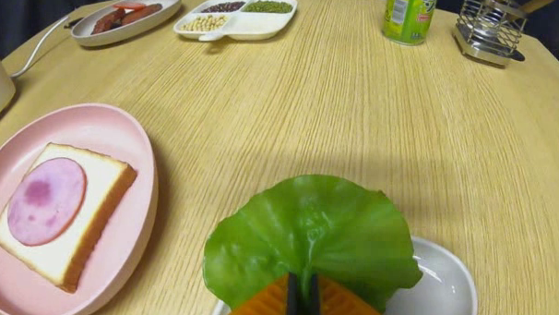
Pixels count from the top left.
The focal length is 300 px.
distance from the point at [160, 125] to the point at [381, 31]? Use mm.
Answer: 299 mm
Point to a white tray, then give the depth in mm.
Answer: [440, 297], 138 mm
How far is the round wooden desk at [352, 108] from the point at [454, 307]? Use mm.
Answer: 196 mm
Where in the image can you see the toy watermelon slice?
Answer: No toy watermelon slice in view, so I can't say.
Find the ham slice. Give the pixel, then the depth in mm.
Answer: [47, 200], 166 mm
